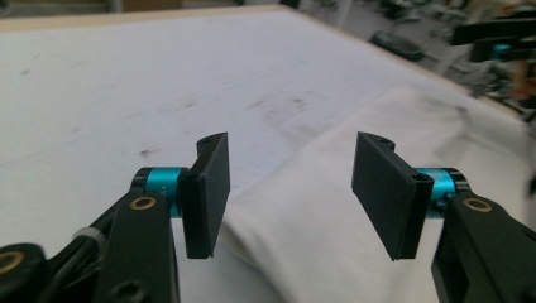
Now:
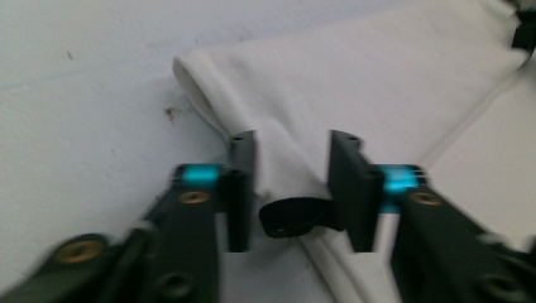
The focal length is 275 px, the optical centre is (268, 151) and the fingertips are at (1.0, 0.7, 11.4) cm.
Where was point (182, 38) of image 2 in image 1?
[148, 110]
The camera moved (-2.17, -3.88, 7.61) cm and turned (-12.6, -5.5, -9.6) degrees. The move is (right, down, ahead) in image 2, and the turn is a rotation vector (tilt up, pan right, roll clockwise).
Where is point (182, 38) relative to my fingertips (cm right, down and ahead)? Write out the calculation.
In image 1: (148, 110)
Lens distortion: small
Corrected for the turn = (148, 110) rotated by (12.6, 5.5, 9.6) degrees = (185, 30)
Disparity in y = 30 - 38 = -8 px, too small to triangulate
Depth ≈ 16.3 cm
Right of the camera = (x - centre x) · depth / focal length = (182 - 268) · 16.3 / 275 = -5.1 cm
Down from the camera = (y - centre y) · depth / focal length = (38 - 151) · 16.3 / 275 = -6.7 cm
From the fingertips = (right, down, depth) - fingertips = (-5.1, -6.7, 16.3) - (1.0, 0.7, 11.4) = (-6.1, -7.4, 4.9) cm
Between the fingers? no
